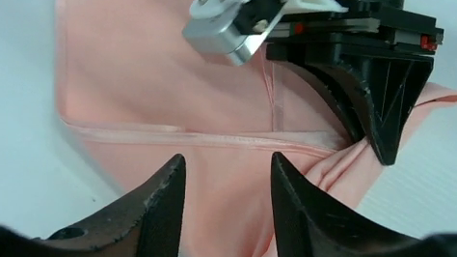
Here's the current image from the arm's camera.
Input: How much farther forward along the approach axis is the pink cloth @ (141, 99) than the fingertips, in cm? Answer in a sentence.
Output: The along-axis distance from the fingertips to the pink cloth works out to 12.1 cm.
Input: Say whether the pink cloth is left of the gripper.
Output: Yes
